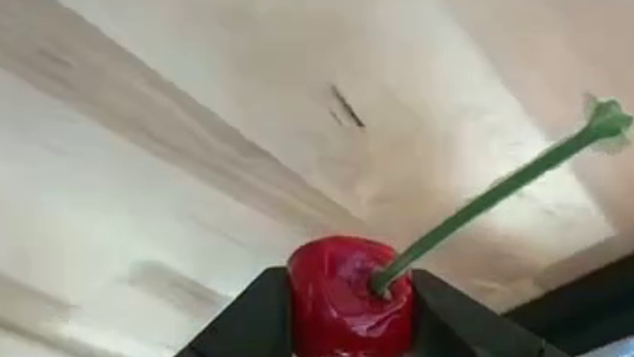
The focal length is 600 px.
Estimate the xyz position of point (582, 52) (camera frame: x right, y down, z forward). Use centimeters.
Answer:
(5.0, -2.4, 11.6)

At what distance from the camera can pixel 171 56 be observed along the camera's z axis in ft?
0.346

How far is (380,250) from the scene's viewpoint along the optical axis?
100mm

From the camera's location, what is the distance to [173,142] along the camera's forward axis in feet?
0.392

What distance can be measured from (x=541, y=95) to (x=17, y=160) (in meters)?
0.105

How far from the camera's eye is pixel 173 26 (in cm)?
10.1

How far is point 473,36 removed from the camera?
110mm

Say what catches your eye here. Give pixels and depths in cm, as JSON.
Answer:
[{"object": "red cherry", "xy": [344, 302], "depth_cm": 9.4}]

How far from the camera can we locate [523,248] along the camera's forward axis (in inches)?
6.31

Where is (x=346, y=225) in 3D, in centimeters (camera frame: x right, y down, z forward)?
(0.7, 1.1, 14.5)

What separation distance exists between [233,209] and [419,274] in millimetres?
49

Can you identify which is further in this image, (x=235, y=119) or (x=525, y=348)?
(x=235, y=119)

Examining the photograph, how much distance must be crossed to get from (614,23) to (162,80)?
8.2cm

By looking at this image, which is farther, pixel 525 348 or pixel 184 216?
pixel 184 216

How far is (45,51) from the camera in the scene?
10.2 centimetres

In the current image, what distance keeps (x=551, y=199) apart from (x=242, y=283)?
0.079 m

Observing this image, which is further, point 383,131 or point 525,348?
point 383,131

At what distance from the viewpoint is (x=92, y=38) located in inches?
3.97
